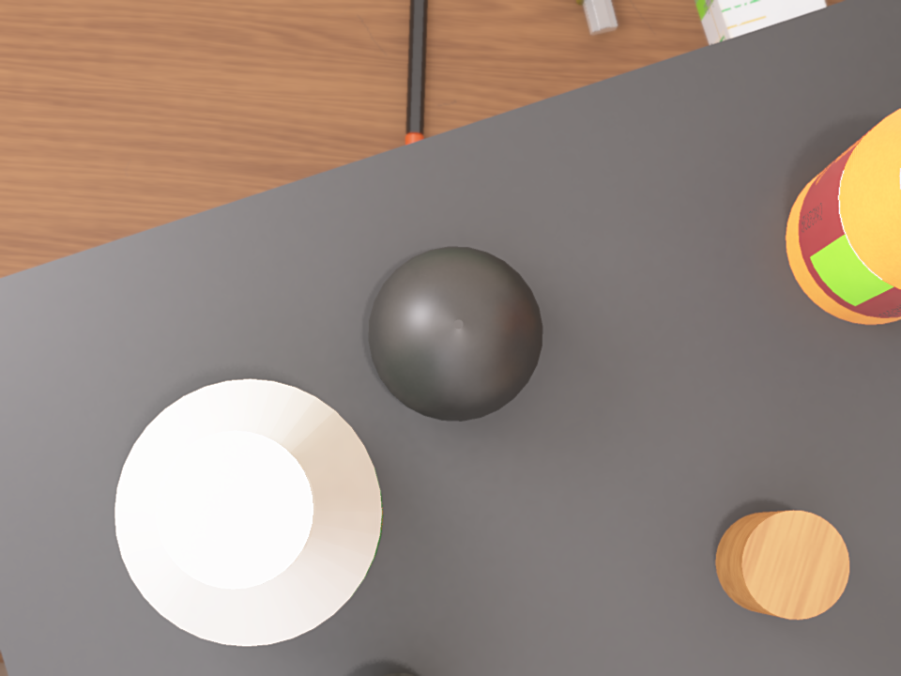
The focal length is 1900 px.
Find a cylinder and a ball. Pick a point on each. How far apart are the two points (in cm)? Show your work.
Cylinder: at (783, 563), depth ≈ 44.8 cm
Ball: at (455, 333), depth ≈ 44.5 cm
Difference across the image ≈ 9.4 cm
Depth difference = 44.8 - 44.5 = 0.3 cm
Straight-line distance = √(difference across the image² + depth difference²) = √(9.4² + 0.3²) = 9.4 cm
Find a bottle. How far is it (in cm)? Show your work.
Position in the image: (249, 513)
Edge pixels: (154, 606), (341, 418)
Size in the image = √((341 - 154)² + (606 - 418)²) = 265 px
Real size ≈ 5.5 cm
Depth = focal length · real size / size in the image = 1900 · 5.5 / 265 = 39.4 cm
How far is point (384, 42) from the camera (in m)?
0.857
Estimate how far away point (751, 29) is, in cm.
81.9
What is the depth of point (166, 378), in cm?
48.5
